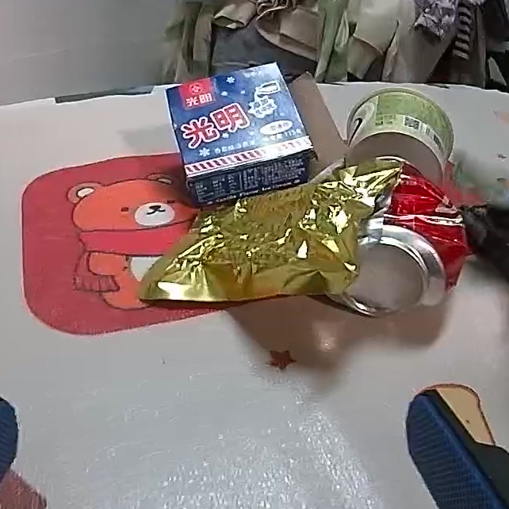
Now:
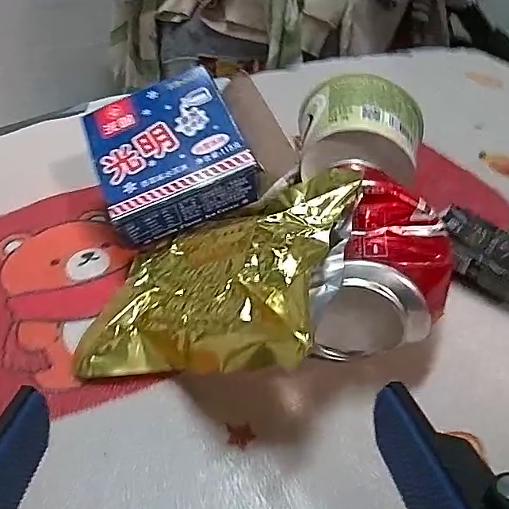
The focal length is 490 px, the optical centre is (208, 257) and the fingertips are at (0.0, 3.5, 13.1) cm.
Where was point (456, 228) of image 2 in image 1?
[472, 223]
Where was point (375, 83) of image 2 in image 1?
[418, 100]
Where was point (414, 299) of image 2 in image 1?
[435, 265]
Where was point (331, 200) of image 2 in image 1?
[376, 178]
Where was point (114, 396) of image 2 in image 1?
[174, 318]
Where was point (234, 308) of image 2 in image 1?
[292, 248]
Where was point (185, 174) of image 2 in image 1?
[253, 148]
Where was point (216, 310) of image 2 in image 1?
[276, 249]
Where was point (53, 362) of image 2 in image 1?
[121, 286]
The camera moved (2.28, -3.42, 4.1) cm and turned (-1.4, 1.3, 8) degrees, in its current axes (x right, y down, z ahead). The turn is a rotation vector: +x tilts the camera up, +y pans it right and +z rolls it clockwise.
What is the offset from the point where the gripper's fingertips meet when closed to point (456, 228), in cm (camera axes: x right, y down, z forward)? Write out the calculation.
In image 1: (472, 223)
Lens distortion: too large to triangulate
Depth ~ 25.7 cm
Right of the camera ~ 14.4 cm
Down from the camera ~ -1.6 cm
From the fingertips = (right, down, depth) - fingertips = (14.4, -1.6, 25.7) - (0.0, 3.5, 13.1) = (14.4, -5.1, 12.6) cm
Is that point where the fingertips would close? no
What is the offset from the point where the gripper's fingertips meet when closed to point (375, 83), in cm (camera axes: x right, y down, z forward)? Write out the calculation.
In image 1: (418, 100)
Lens distortion: too large to triangulate
Depth ~ 27.7 cm
Right of the camera ~ 10.4 cm
Down from the camera ~ -10.7 cm
From the fingertips = (right, down, depth) - fingertips = (10.4, -10.7, 27.7) - (0.0, 3.5, 13.1) = (10.4, -14.2, 14.6) cm
Is that point where the fingertips would close? no
